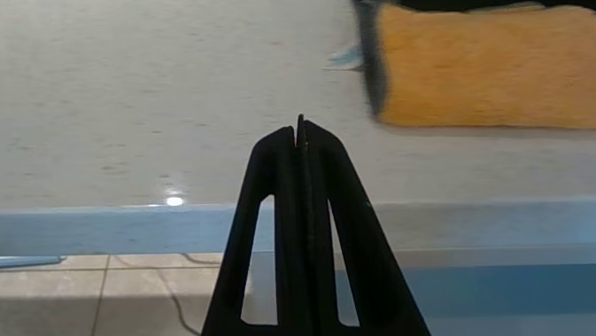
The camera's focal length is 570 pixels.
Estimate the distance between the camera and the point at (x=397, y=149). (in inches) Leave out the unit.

13.4

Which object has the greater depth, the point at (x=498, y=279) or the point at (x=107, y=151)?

point at (x=498, y=279)

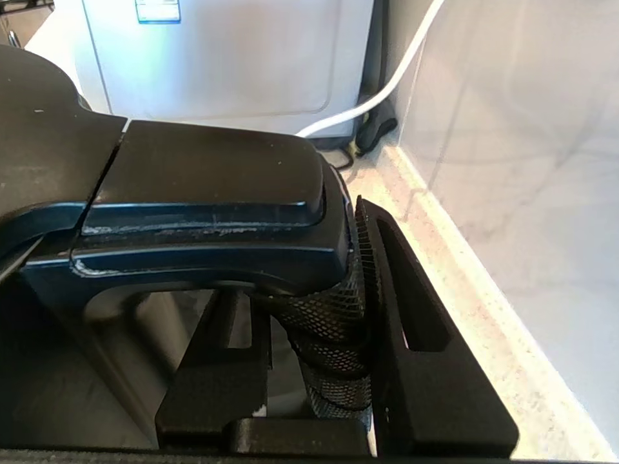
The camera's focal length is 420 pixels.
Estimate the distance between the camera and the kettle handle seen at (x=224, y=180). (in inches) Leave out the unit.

3.4

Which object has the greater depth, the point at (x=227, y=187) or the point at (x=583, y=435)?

point at (x=583, y=435)

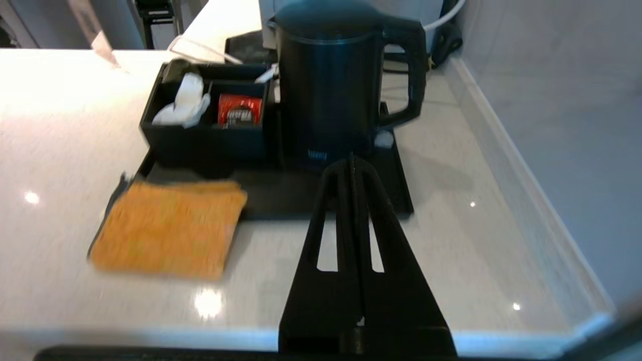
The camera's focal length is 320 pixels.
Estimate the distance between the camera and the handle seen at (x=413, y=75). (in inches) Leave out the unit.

15.0

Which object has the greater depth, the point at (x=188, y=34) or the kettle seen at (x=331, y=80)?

point at (x=188, y=34)

